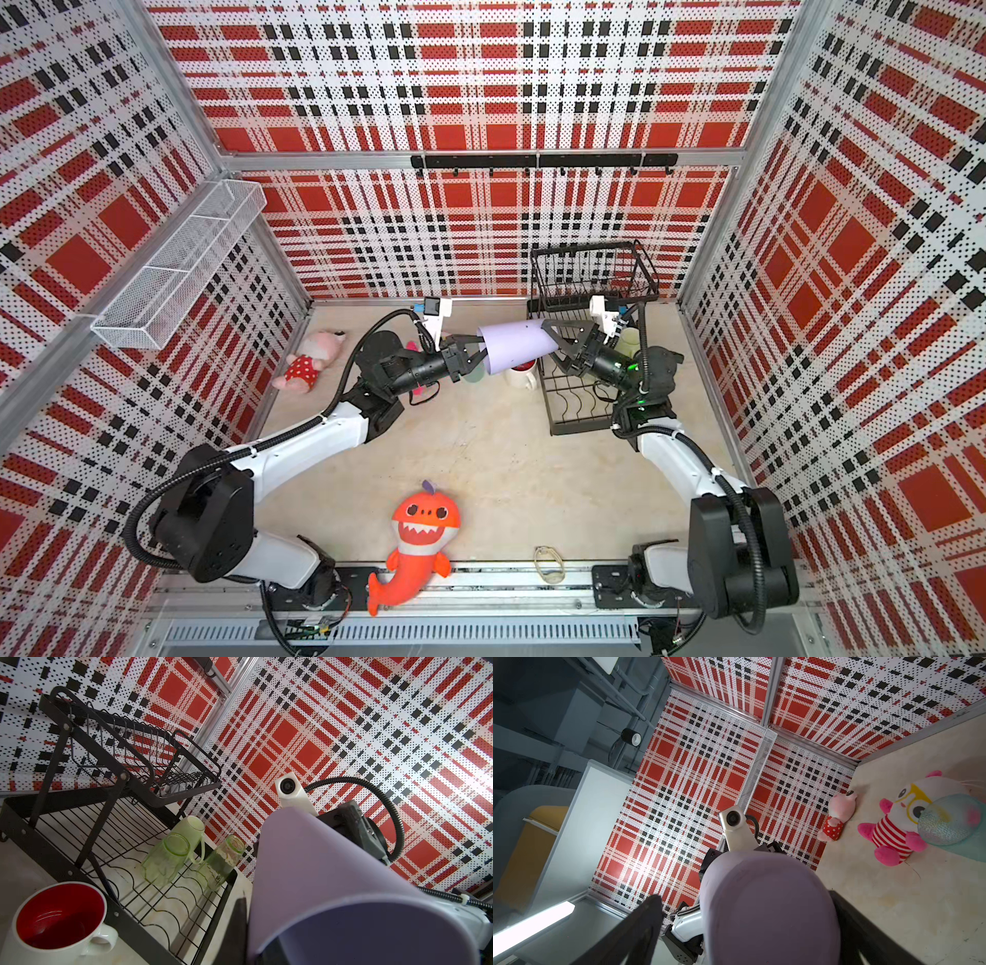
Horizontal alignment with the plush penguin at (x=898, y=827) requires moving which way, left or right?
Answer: right
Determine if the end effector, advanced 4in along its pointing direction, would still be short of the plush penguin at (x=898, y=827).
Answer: yes
